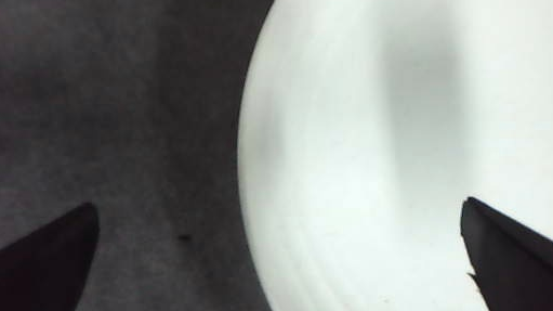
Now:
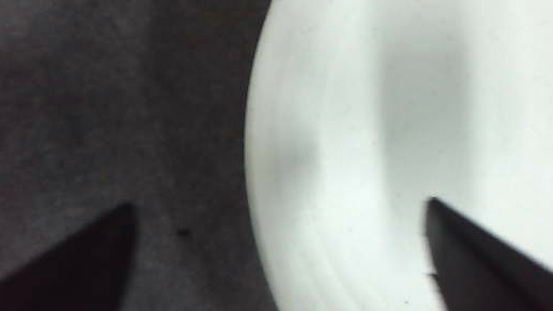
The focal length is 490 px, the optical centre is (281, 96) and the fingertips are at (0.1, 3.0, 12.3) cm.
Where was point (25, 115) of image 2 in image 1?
[44, 133]
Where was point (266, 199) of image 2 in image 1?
[257, 201]
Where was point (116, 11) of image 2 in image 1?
[127, 44]
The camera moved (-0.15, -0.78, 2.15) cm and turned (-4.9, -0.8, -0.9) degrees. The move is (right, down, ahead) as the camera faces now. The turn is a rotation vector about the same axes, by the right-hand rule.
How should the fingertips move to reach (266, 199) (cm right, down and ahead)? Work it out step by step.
Same point in image 1: (257, 201)
Lens distortion: small
Without the rotation = (257, 201) rotated by (4.9, 0.8, 0.9) degrees = (263, 157)
Parallax in y = 157 - 199 = -42 px
Pixels from centre = 157 - 96 = 61 px
Depth = (focal length × move down - pixels from centre × move ahead) / parallax = (490 × (-0.78) - 61 × 2.15) / (-42) = (-382.2 - 131.15) / (-42) = -513.35 / (-42) = 12.2 cm
Right of the camera = (x - centre x) × depth / focal length = (266 - 281) × 12.2 / 490 = -0.4 cm
Down from the camera = (y - centre y) × depth / focal length = (199 - 96) × 12.2 / 490 = 2.6 cm
Offset = (right, down, depth) - fingertips = (-0.4, 2.6, 12.2) - (0.1, 3.0, 12.3) = (-0.5, -0.4, -0.1) cm
Between the fingers? yes
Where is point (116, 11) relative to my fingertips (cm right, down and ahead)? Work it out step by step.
Same point in image 1: (127, 44)
Lens distortion: small
Without the rotation = (127, 44) rotated by (4.9, 0.8, 0.9) degrees = (134, -1)
Parallax in x = 134 - 116 = 18 px
Pixels from centre = 134 - 281 = -147 px
Depth = (focal length × move right - pixels from centre × move ahead) / parallax = (490 × (-0.15) - (-147) × 2.15) / 18 = (-73.5 - (-316.05)) / 18 = 242.55 / 18 = 13.5 cm
Right of the camera = (x - centre x) × depth / focal length = (116 - 281) × 13.5 / 490 = -4.5 cm
Down from the camera = (y - centre y) × depth / focal length = (11 - 96) × 13.5 / 490 = -2.3 cm
Offset = (right, down, depth) - fingertips = (-4.5, -2.3, 13.5) - (0.1, 3.0, 12.3) = (-4.6, -5.3, 1.2) cm
Between the fingers? no
